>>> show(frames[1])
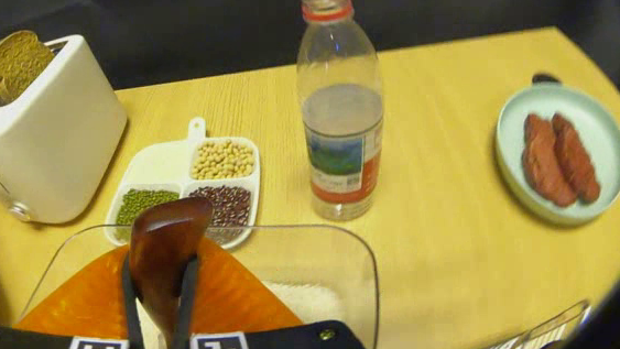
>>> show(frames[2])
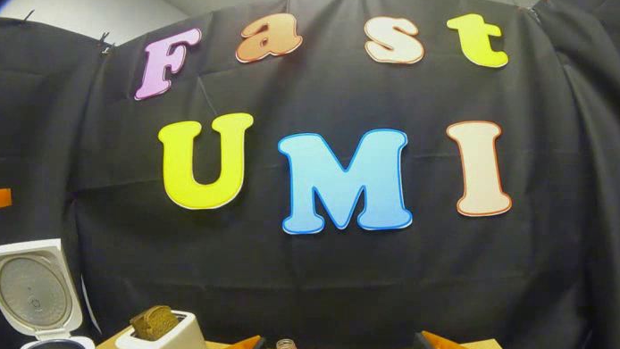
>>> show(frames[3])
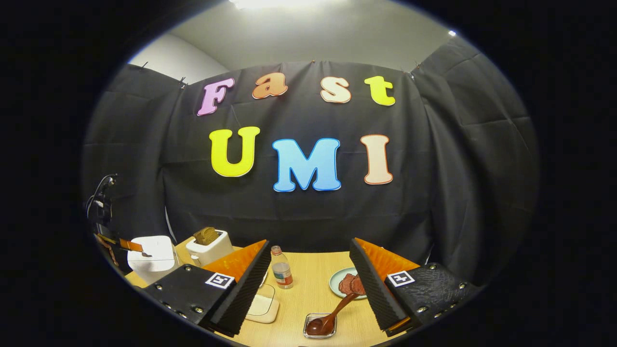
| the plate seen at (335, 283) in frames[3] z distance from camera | 43.6 centimeters |
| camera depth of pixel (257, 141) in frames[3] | 82.5 centimeters |
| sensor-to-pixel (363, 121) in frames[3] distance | 82.1 centimeters |
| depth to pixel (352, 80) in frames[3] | 84.5 centimeters |
